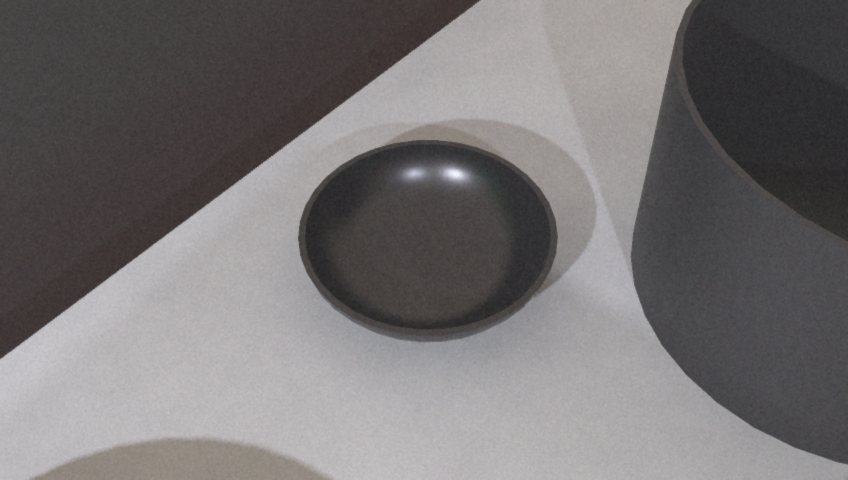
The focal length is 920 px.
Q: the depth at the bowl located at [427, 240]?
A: 43.6 cm
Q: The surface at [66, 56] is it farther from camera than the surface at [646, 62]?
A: nope
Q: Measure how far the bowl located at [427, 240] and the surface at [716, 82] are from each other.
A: 15.6 cm
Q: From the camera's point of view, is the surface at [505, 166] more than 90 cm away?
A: nope
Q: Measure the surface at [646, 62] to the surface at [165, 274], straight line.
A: 29.1 cm
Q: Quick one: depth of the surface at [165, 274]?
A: 42.8 cm
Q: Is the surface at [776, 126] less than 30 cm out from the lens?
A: nope
